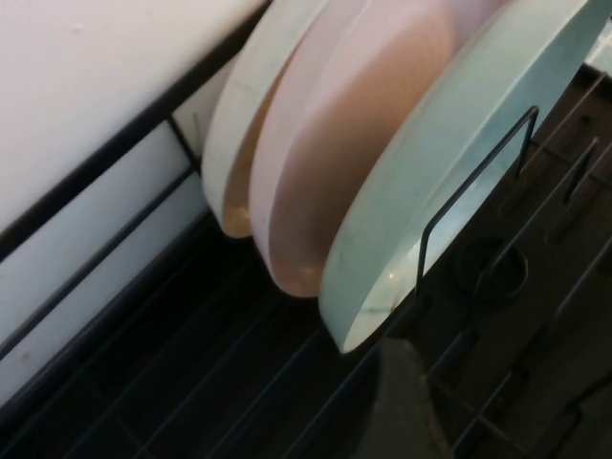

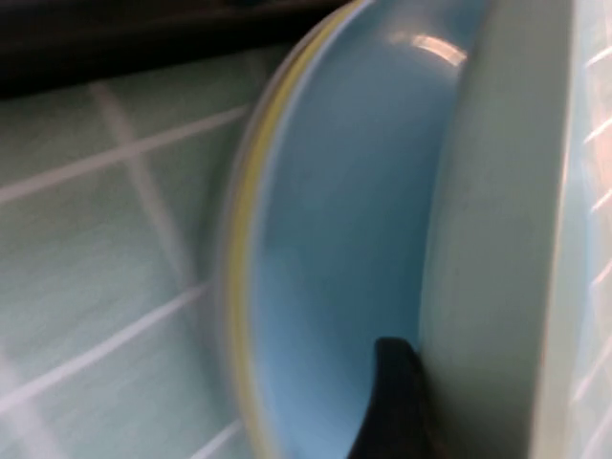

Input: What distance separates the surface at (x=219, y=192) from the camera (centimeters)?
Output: 15.8
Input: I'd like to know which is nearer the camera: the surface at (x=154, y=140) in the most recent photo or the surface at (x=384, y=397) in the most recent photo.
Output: surface at (x=384, y=397) in the most recent photo
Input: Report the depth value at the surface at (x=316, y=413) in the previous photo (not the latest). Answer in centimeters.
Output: 33.5
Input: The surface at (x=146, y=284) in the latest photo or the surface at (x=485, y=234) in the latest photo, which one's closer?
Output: surface at (x=485, y=234) in the latest photo
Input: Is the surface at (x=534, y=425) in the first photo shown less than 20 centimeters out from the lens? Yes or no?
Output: No
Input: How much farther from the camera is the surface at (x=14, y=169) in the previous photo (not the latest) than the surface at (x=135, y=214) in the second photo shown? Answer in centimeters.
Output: 8.8
